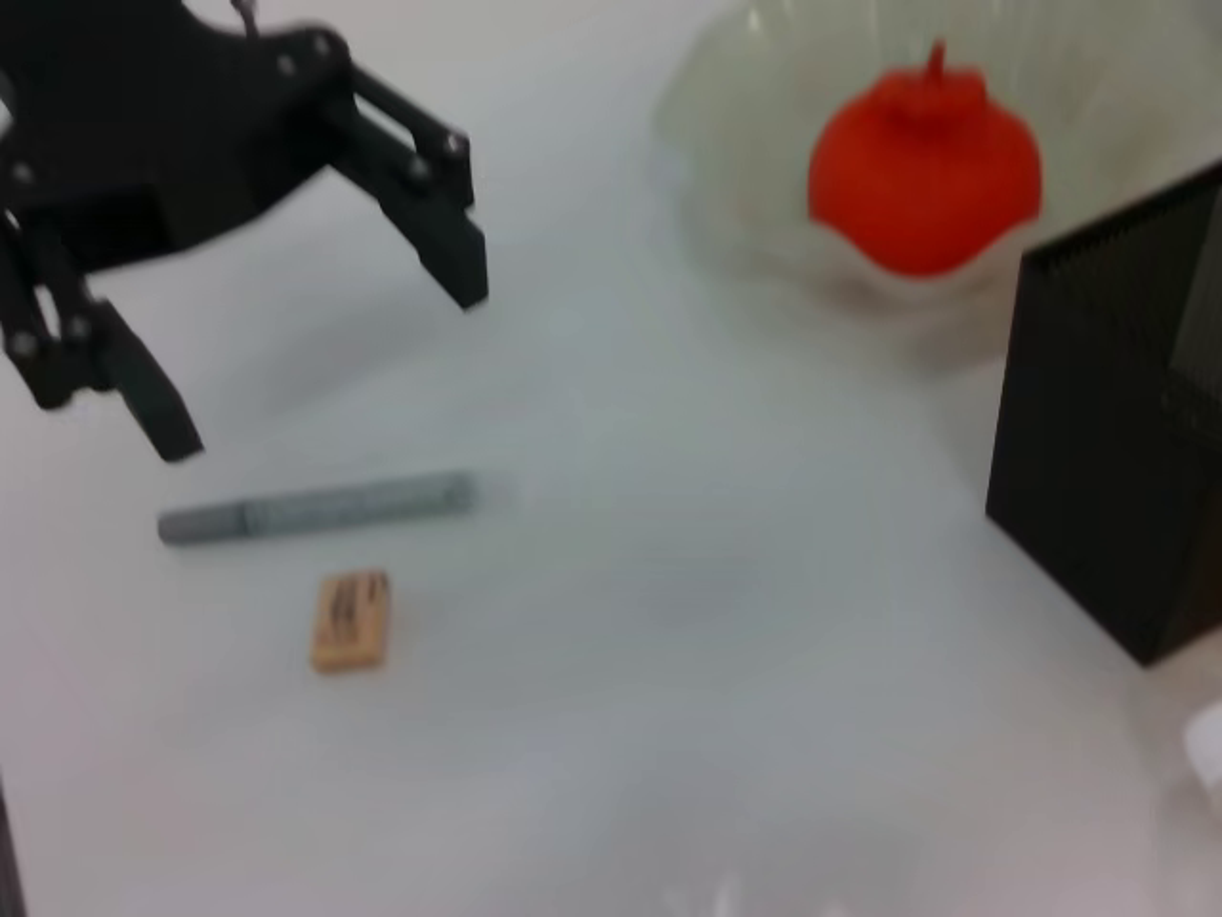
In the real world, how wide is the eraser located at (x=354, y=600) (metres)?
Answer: That'd be about 0.022 m.
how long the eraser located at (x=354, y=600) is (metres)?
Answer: around 0.033 m
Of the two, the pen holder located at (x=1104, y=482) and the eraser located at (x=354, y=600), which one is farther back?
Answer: Farther: the eraser
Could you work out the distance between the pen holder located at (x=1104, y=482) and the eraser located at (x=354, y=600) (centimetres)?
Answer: Approximately 23.1 cm.
